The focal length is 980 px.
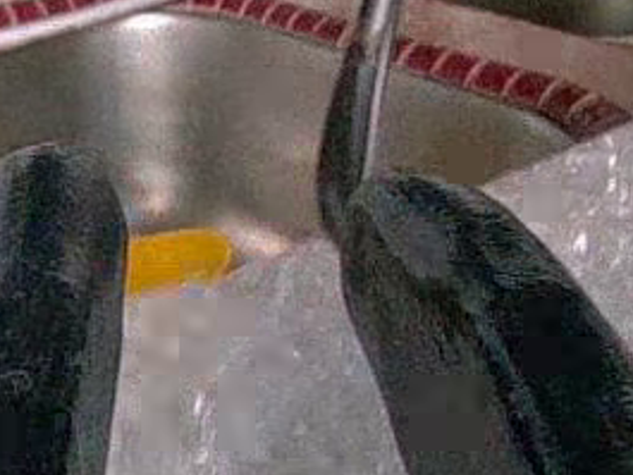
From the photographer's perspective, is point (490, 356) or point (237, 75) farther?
point (237, 75)

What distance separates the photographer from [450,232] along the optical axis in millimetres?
90

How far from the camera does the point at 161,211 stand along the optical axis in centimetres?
58.6

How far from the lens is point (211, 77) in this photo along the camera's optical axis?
0.560 m

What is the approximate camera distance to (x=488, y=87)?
17.77 inches

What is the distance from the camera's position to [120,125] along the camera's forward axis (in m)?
0.566

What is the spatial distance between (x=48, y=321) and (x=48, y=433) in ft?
0.035

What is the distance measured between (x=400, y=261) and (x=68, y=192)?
33 millimetres

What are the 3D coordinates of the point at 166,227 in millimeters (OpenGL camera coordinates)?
(-91, 6, -582)

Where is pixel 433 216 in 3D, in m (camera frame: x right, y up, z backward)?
(0.011, 0.002, -0.095)

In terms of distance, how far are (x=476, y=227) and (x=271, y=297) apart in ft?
0.377

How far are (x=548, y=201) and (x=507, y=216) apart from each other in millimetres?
170

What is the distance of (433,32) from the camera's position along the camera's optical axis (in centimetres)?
50.1

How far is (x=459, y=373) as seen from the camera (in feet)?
0.260

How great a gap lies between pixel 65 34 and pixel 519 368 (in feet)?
1.608

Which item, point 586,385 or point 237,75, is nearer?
point 586,385

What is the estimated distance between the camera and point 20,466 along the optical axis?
2.37 inches

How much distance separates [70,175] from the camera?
0.313 ft

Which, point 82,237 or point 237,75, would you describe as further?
point 237,75

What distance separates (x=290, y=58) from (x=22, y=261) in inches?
18.12

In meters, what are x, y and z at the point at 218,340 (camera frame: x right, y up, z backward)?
(-0.019, -0.019, -0.184)
